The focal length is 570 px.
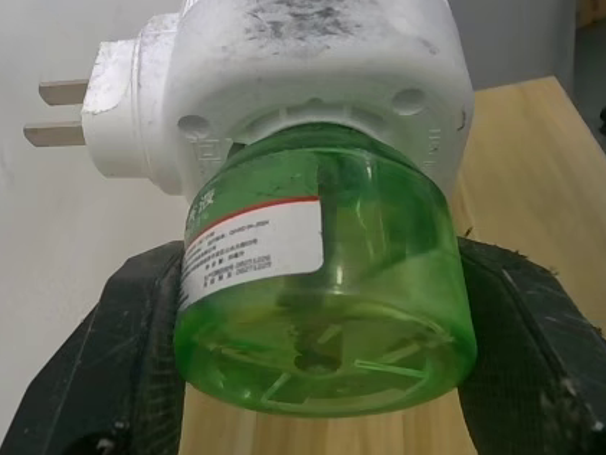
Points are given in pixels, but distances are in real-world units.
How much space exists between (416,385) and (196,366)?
31 mm

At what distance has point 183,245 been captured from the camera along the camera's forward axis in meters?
0.087

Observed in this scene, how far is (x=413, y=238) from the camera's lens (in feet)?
0.247

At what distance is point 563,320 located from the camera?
0.070 m

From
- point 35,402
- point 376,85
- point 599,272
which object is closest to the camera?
point 35,402

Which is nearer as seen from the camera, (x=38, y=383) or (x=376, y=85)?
(x=38, y=383)

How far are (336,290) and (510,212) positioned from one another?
0.353 m

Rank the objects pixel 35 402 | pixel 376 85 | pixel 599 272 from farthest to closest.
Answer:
pixel 599 272
pixel 376 85
pixel 35 402

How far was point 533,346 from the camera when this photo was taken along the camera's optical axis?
6.8 centimetres

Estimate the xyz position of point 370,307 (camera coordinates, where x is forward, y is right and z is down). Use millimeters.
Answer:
(68, 8, 9)

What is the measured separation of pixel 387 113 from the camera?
3.53 inches

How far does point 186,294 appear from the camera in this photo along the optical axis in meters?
0.076

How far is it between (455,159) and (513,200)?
1.055 ft

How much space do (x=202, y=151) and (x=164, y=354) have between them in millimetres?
34

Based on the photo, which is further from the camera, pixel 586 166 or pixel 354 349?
pixel 586 166

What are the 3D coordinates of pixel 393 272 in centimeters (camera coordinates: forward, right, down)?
(7.1, 1.1, 0.5)

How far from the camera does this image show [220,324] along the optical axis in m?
0.071

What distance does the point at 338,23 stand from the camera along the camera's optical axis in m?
0.089

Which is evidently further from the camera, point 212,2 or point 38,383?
point 212,2

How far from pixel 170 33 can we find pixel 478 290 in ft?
0.220

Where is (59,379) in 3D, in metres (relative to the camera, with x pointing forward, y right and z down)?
(0.064, -0.028, 0.017)

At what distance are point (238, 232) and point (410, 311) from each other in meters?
0.024

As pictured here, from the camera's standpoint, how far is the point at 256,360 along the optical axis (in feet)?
0.253
